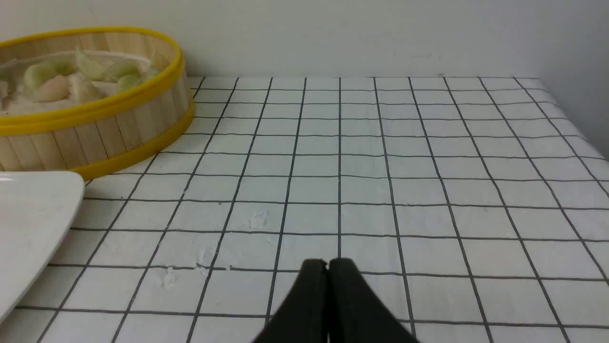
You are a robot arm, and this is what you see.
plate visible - Y
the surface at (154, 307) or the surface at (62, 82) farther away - the surface at (62, 82)
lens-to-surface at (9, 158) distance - 38.3cm
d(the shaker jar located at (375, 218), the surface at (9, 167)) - no shaker jar visible
